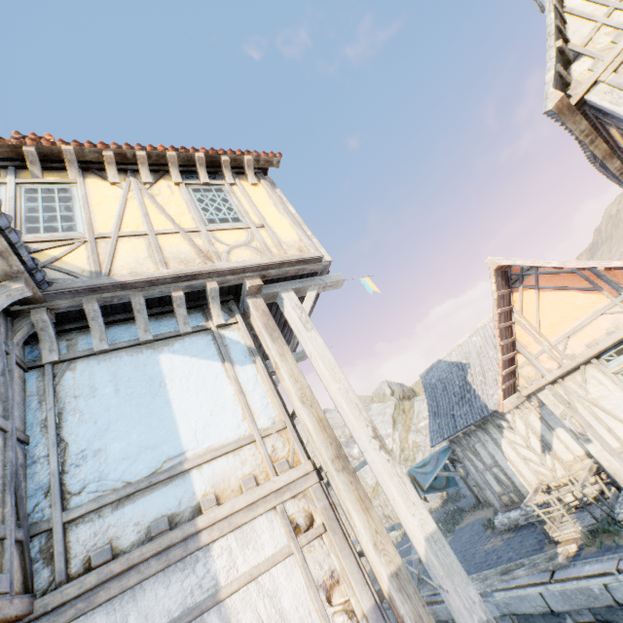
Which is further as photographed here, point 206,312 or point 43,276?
point 206,312

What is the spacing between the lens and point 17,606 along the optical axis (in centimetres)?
230

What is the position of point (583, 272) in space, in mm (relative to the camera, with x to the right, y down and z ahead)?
(6390, -926, 7316)

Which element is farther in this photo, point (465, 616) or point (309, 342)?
point (309, 342)

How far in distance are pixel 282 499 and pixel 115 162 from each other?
6.19 meters

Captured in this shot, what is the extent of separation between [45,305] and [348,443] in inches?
1490

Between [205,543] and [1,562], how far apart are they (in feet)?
5.02

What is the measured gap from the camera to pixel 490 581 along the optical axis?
8016 millimetres

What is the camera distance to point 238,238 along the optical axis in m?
5.38

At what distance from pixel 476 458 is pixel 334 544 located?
11.3 meters

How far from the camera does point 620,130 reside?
610 cm

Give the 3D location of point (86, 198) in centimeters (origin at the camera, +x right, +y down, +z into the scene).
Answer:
(-356, -179, 492)

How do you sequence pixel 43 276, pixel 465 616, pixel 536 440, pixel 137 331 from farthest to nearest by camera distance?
pixel 536 440
pixel 137 331
pixel 43 276
pixel 465 616

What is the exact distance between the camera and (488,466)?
11.9m

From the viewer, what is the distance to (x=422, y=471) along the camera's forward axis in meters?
14.7

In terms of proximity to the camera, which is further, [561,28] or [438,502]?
[438,502]

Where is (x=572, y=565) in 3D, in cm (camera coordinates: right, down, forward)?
(587, 570, 700)

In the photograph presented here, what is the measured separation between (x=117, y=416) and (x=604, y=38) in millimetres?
9724

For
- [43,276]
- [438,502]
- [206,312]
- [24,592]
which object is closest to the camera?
[24,592]

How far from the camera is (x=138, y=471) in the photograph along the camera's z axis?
3.31m

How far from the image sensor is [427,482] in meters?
14.6

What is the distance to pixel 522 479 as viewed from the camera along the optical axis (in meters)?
11.0

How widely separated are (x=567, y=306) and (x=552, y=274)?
33.5 inches
